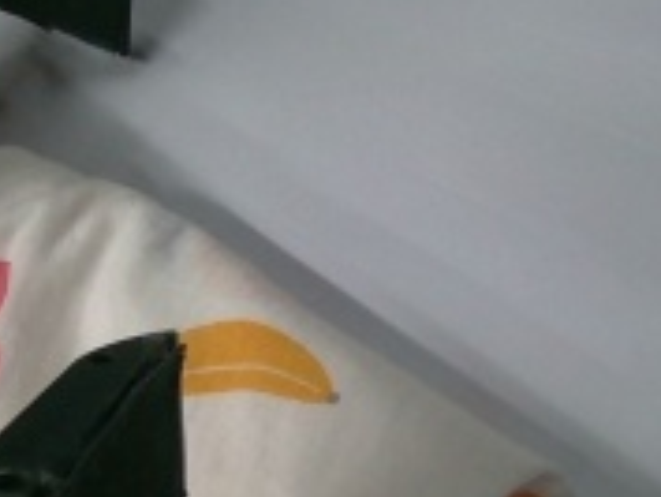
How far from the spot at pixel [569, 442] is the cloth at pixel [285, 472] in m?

0.043

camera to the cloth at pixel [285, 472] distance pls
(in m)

0.120

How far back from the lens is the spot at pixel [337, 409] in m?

0.120

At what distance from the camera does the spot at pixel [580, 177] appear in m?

0.139

